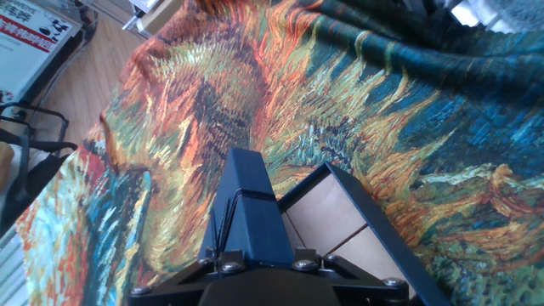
[INFO] the spot at (81, 36) z distance from camera: 281 centimetres.
[INFO] est. distance the spot at (221, 19) to the spot at (9, 282): 63 centimetres.
[INFO] which farther the spot at (9, 282) or the spot at (43, 96): The spot at (43, 96).
[INFO] the spot at (184, 248) depth from viewpoint: 50 centimetres.
[INFO] the spot at (221, 19) depth estimate: 57 centimetres.
[INFO] range to the spot at (54, 25): 264 centimetres.
[INFO] viewer distance to the spot at (115, 205): 60 centimetres.
